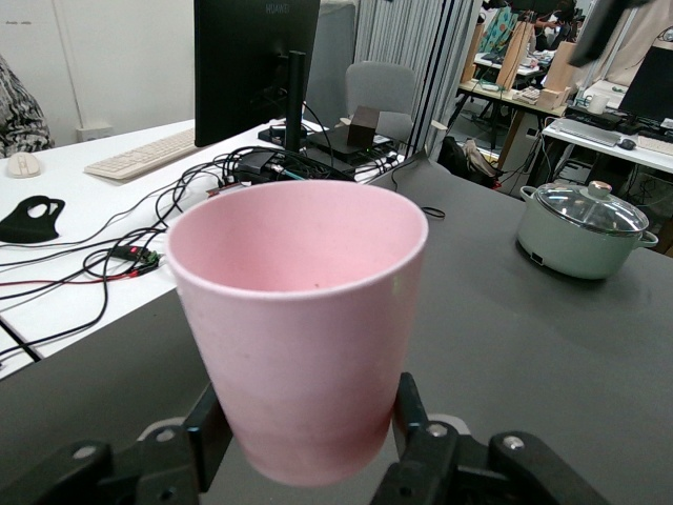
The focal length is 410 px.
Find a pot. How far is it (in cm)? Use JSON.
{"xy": [580, 231], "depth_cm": 84.8}
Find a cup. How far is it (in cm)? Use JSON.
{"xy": [298, 273], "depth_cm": 15.4}
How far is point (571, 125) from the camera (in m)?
2.126
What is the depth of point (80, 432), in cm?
49.2
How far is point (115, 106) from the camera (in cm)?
218.7
